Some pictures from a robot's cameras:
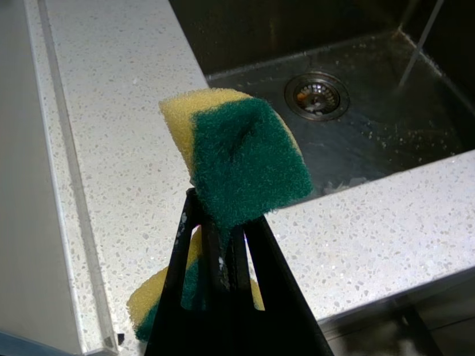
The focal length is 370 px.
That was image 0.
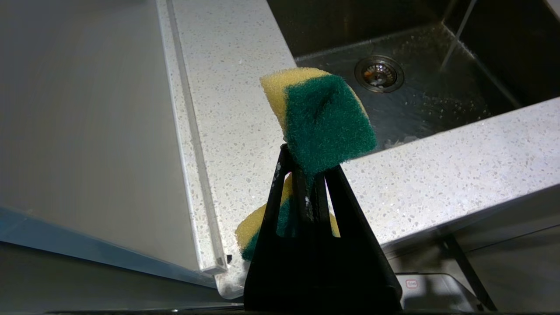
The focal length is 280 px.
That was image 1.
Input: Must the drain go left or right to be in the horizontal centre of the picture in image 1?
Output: left
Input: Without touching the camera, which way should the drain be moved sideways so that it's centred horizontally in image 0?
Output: left
